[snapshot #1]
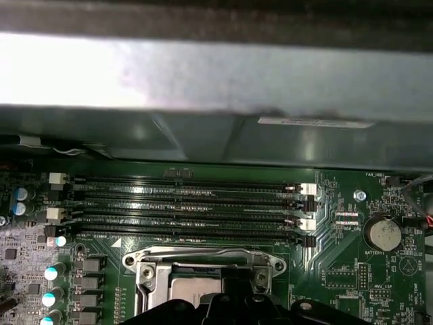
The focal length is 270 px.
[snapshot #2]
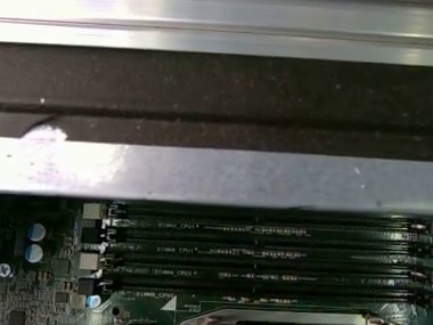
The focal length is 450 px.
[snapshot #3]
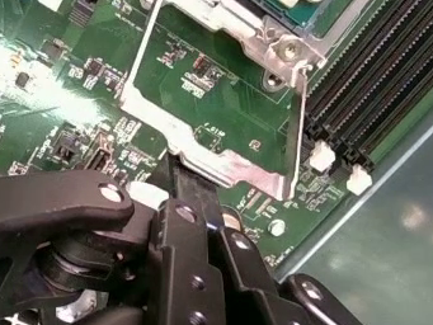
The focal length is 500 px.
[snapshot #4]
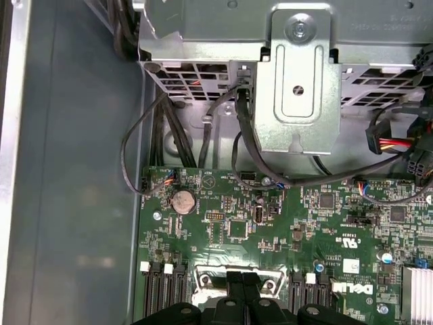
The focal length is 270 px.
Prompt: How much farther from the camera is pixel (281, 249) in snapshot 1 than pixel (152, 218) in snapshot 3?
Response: 4.5 cm

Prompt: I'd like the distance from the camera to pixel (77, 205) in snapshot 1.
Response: about 16.5 cm

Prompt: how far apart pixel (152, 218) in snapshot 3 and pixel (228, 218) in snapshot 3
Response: about 3.3 cm

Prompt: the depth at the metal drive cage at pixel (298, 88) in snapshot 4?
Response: about 15.4 cm

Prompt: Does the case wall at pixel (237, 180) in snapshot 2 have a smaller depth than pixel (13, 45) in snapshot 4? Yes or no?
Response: yes

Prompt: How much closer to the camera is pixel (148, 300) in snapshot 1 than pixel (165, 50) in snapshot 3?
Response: 2.8 cm

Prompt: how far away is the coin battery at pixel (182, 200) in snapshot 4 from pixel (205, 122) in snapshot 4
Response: about 7.6 cm

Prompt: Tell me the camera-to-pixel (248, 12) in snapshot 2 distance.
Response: about 23.1 cm

